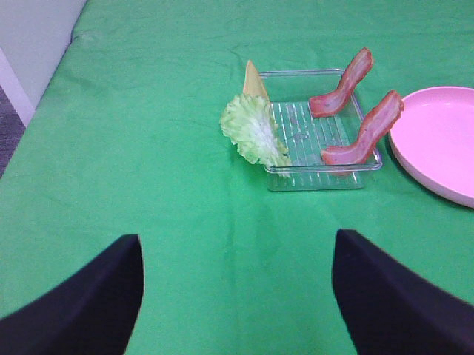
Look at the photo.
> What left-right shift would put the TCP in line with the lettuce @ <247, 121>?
0.020 meters right
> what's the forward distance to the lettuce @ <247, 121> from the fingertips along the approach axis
0.327 meters
